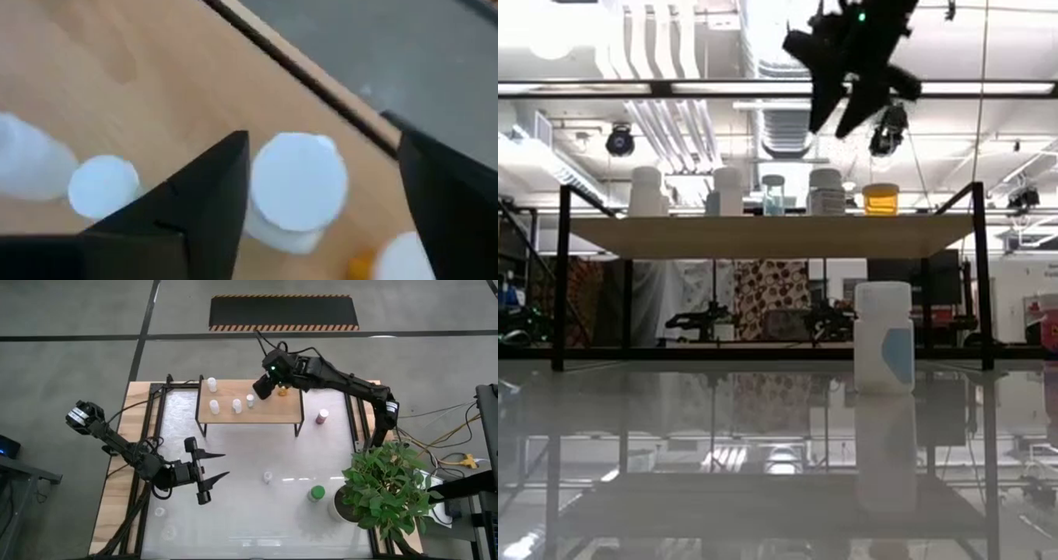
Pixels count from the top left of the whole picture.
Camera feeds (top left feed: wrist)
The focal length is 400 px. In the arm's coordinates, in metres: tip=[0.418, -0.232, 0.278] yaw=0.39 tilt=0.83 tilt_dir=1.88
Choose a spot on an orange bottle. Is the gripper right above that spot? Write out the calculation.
Orange bottle: at (362, 268)
Going straight down, the gripper lands at: (295, 223)
Offset right in the image ≈ 0.037 m
Offset up in the image ≈ -0.024 m
Image right, in the arm's axes = (cos(yaw), sin(yaw)) = (cos(0.39), sin(0.39)) = (0.925, 0.380)
Image up, in the arm's axes = (-sin(yaw), cos(yaw)) = (-0.380, 0.925)
Move = offset right · image right + offset up · image up = 0.037 · (0.925, 0.380) + (-0.024) · (-0.380, 0.925) = (0.043, -0.008) m
Goal = tip + move = (0.418, -0.232) + (0.043, -0.008) = (0.461, -0.240) m
Length of the move = √(0.043² + (-0.008)²) = 0.044 m
Lined up (within 0.02 m)? 0.044 ≥ 0.02, so no
